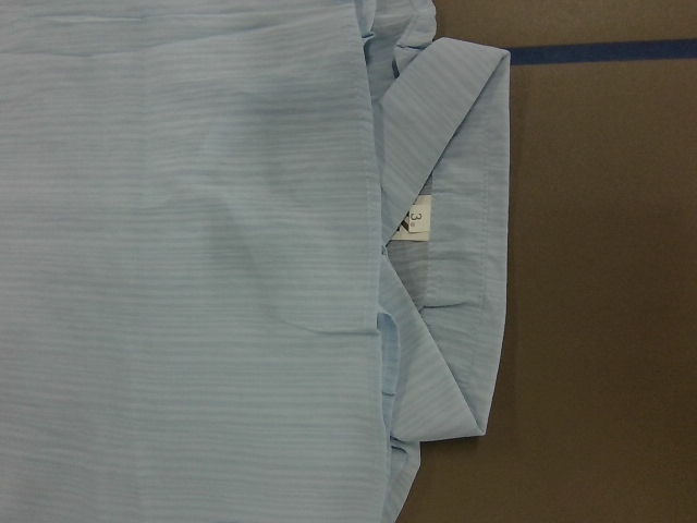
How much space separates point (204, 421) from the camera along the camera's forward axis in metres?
0.30

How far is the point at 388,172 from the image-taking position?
0.926 ft

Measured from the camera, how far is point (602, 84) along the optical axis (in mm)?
262

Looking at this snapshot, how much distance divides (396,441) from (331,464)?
3.9cm

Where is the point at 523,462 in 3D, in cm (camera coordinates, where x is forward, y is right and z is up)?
(26.1, 9.0, -10.5)

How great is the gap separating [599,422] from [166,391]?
0.793 ft

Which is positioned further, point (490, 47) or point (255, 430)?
point (255, 430)

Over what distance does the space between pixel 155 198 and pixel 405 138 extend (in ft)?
0.52

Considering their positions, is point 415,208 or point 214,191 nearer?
point 415,208

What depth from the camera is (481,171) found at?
27.0cm

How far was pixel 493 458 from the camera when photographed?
264mm

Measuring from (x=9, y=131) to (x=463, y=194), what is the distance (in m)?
0.30

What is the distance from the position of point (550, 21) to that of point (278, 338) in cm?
23.0

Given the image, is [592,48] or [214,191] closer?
[592,48]

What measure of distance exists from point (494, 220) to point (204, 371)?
0.19 meters

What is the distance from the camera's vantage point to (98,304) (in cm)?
31.6

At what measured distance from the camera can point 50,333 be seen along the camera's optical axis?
32.3 cm

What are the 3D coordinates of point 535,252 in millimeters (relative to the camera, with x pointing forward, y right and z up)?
(265, 97, 4)

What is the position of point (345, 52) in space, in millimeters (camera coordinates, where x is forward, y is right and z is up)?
(288, -2, 118)

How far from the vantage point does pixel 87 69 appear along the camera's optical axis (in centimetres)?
32.5

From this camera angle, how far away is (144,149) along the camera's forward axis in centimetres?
31.6
